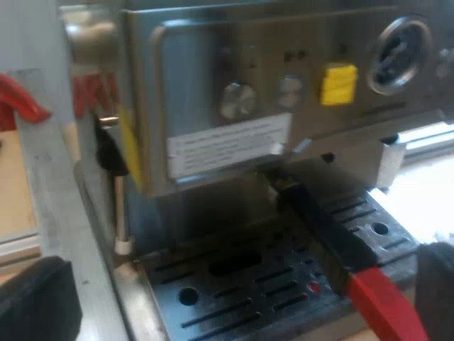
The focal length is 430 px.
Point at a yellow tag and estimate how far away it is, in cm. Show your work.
Pixel: (338, 84)
Endpoints: (337, 105), (340, 63)
Size in pixels = √((340 - 337)² + (105 - 63)²) = 42 px
True size ≈ 2.3 cm
Depth = focal length × true size / size in pixels = 430 × 2.3 / 42 = 23.5 cm
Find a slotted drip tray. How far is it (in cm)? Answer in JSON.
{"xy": [248, 259], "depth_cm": 40.7}
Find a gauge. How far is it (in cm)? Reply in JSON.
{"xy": [402, 55], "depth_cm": 24.7}
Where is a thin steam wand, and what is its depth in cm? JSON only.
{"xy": [120, 206], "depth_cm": 34.4}
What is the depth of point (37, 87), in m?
0.620
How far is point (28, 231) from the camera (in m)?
0.448
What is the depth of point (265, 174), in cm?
28.5
